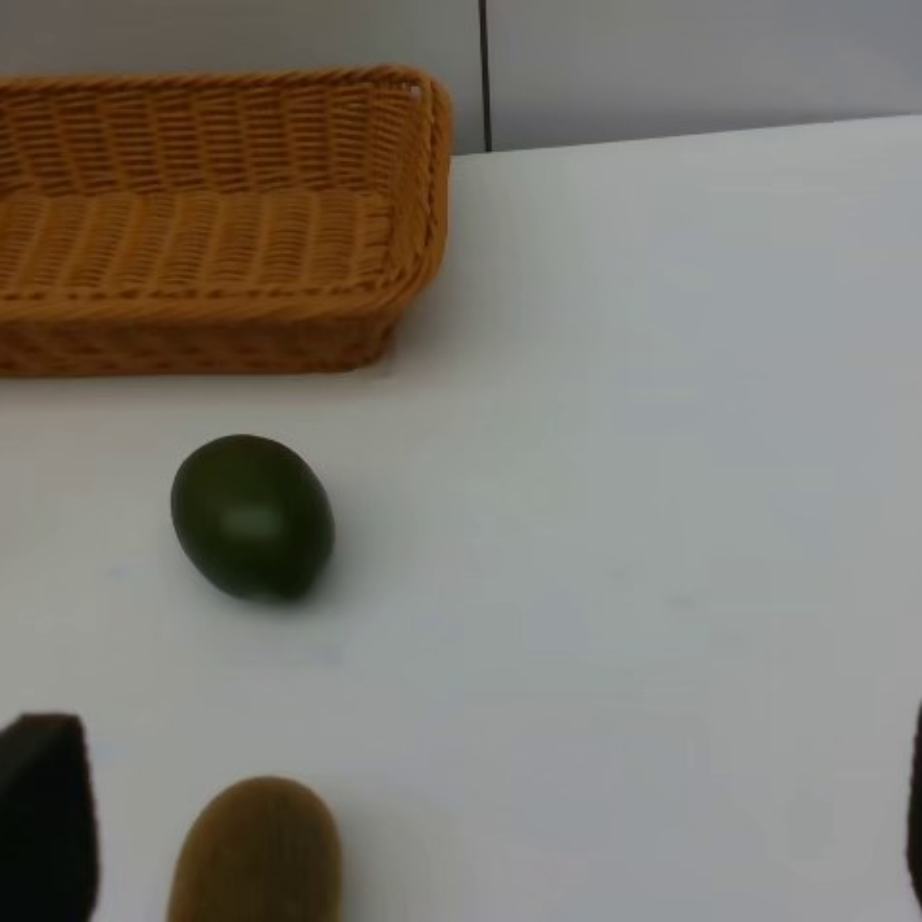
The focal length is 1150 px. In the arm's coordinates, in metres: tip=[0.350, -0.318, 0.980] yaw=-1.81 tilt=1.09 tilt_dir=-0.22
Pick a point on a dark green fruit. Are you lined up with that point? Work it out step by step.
Dark green fruit: at (248, 515)
Where the gripper would land if lowered straight down: below the picture
Offset right in the picture ~ -0.092 m
Offset up in the picture ~ 0.209 m
Picture right, in the arm's axes = (cos(yaw), sin(yaw)) = (cos(-1.81), sin(-1.81)) = (-0.237, -0.972)
Picture up, in the arm's axes = (-sin(yaw), cos(yaw)) = (0.972, -0.237)
Move = offset right * picture right + offset up * picture up = -0.092 * (-0.237, -0.972) + 0.209 * (0.972, -0.237) = (0.225, 0.040) m
New position = tip + move = (0.350, -0.318) + (0.225, 0.040) = (0.575, -0.278) m
Length of the move = sqrt(0.225**2 + 0.040**2) = 0.229 m
Lined up (within 0.02 m)? 0.229 >= 0.02, so no
